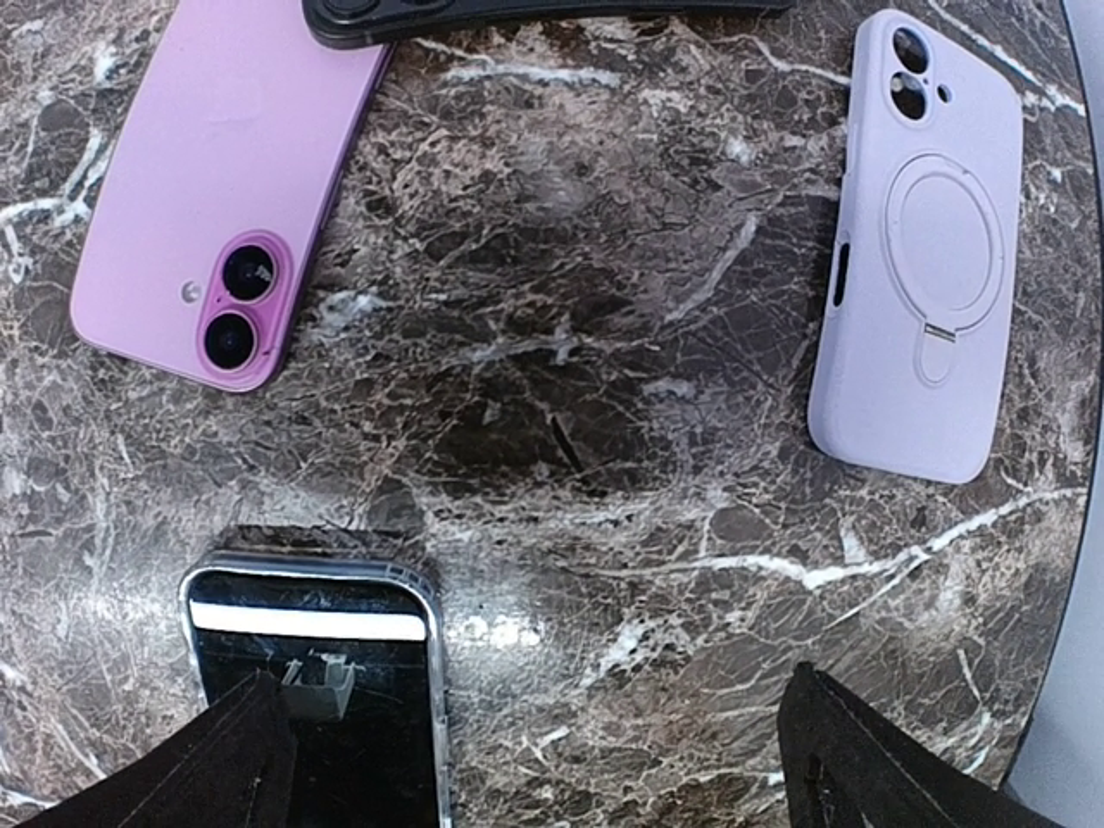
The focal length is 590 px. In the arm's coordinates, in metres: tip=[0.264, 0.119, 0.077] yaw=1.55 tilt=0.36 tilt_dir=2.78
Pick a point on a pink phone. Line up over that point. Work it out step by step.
Pink phone: pixel (219, 185)
Spot straight below the gripper: (508, 577)
Offset right in the picture ≈ -0.075 m
Offset up in the picture ≈ 0.107 m
Picture right, in the arm's axes = (cos(yaw), sin(yaw)) = (cos(1.55), sin(1.55)) = (0.021, 1.000)
Picture up, in the arm's axes = (-sin(yaw), cos(yaw)) = (-1.000, 0.021)
Move = offset right * picture right + offset up * picture up = -0.075 * (0.021, 1.000) + 0.107 * (-1.000, 0.021) = (-0.109, -0.073) m
Goal = tip + move = (0.264, 0.119) + (-0.109, -0.073) = (0.155, 0.046) m
Distance to move = sqrt((-0.109)^2 + (-0.073)^2) = 0.131 m
Lined up before moving (within 0.02 m)? 0.131 >= 0.02, so no
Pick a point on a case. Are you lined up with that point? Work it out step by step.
Case: pixel (918, 319)
Spot straight below the gripper: (508, 577)
Offset right in the picture ≈ 0.122 m
Offset up in the picture ≈ 0.074 m
Picture right, in the arm's axes = (cos(yaw), sin(yaw)) = (cos(1.55), sin(1.55)) = (0.021, 1.000)
Picture up, in the arm's axes = (-sin(yaw), cos(yaw)) = (-1.000, 0.021)
Move = offset right * picture right + offset up * picture up = 0.122 * (0.021, 1.000) + 0.074 * (-1.000, 0.021) = (-0.071, 0.124) m
Goal = tip + move = (0.264, 0.119) + (-0.071, 0.124) = (0.193, 0.243) m
Distance to move = sqrt((-0.071)^2 + 0.124^2) = 0.143 m
Lined up (within 0.02 m)? 0.143 >= 0.02, so no
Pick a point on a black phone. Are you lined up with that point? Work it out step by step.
Black phone: pixel (347, 630)
Spot straight below the gripper: (508, 577)
Offset right in the picture ≈ -0.044 m
Offset up in the picture ≈ -0.011 m
Picture right, in the arm's axes = (cos(yaw), sin(yaw)) = (cos(1.55), sin(1.55)) = (0.021, 1.000)
Picture up, in the arm's axes = (-sin(yaw), cos(yaw)) = (-1.000, 0.021)
Move = offset right * picture right + offset up * picture up = -0.044 * (0.021, 1.000) + (-0.011) * (-1.000, 0.021) = (0.010, -0.044) m
Goal = tip + move = (0.264, 0.119) + (0.010, -0.044) = (0.274, 0.075) m
Distance to move = sqrt(0.010^2 + (-0.044)^2) = 0.045 m
Lined up (within 0.02 m)? 0.045 >= 0.02, so no
